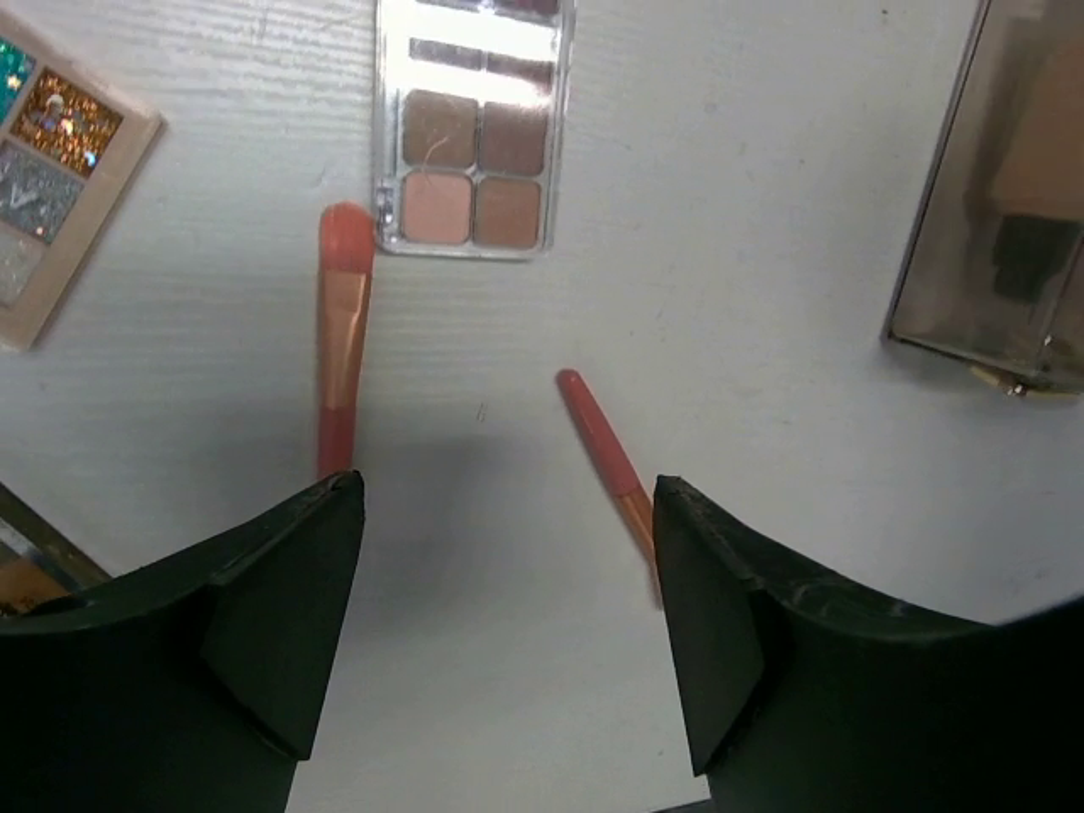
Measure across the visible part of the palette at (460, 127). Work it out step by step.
True size ≈ 5.3 cm
Endpoints: (378, 125), (561, 130)
Size in pixels = √((561 − 378)² + (130 − 125)²) = 183 px
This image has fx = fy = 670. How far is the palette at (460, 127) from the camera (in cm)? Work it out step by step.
Depth = focal length × true size ÷ size in pixels = 670 × 5.3 ÷ 183 = 19.4 cm
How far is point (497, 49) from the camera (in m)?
0.182
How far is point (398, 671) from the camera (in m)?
0.240
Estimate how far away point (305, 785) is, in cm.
24.4
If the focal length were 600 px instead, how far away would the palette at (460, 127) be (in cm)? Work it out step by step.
Depth = focal length × true size ÷ size in pixels = 600 × 5.3 ÷ 183 = 17.4 cm
